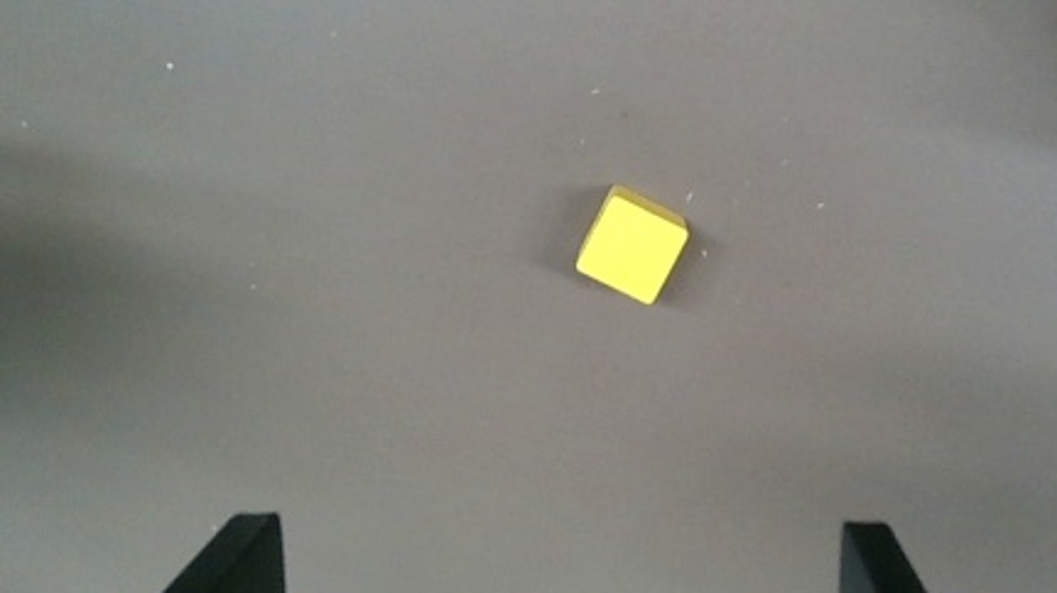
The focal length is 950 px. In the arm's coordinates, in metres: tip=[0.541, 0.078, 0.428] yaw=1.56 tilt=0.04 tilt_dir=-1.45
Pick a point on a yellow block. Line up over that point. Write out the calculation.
Yellow block: pixel (636, 238)
Going straight down, the gripper lands at: (633, 222)
Offset right in the picture ≈ 0.002 m
Offset up in the picture ≈ -0.009 m
Picture right, in the arm's axes = (cos(yaw), sin(yaw)) = (cos(1.56), sin(1.56)) = (0.011, 1.000)
Picture up, in the arm's axes = (-sin(yaw), cos(yaw)) = (-1.000, 0.011)
Move = offset right * picture right + offset up * picture up = 0.002 * (0.011, 1.000) + (-0.009) * (-1.000, 0.011) = (0.009, 0.002) m
New position = tip + move = (0.541, 0.078) + (0.009, 0.002) = (0.550, 0.080) m
Length of the move = sqrt(0.009^2 + 0.002^2) = 0.009 m
Lined up to begin with (within 0.02 m)? 0.009 < 0.02, so yes
